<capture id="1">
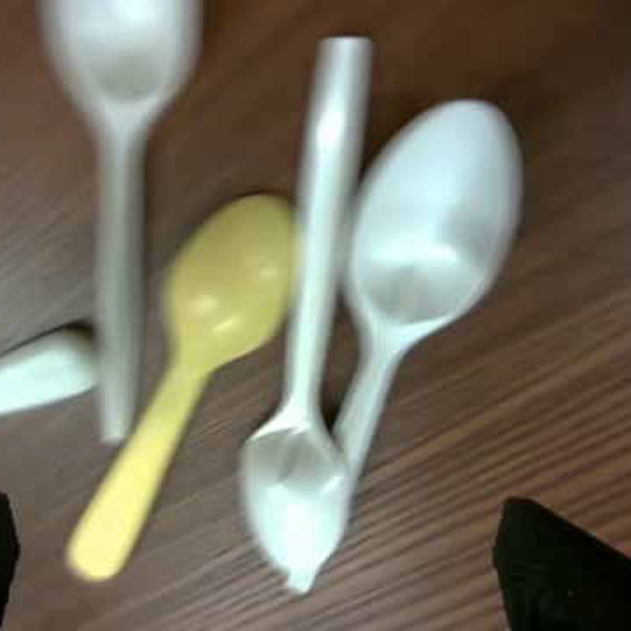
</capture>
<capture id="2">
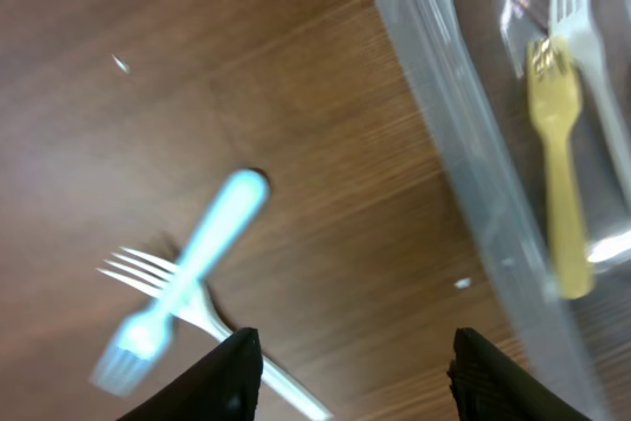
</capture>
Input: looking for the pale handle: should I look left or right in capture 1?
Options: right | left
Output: left
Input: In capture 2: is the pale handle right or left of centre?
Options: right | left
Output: right
